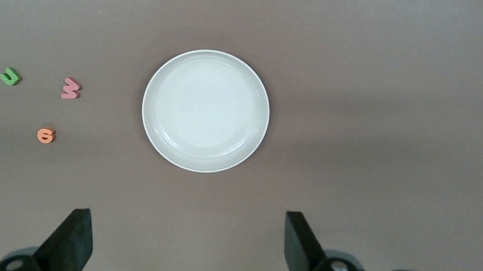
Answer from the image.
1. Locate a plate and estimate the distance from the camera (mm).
(x=207, y=111), 533 millimeters
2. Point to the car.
not in frame
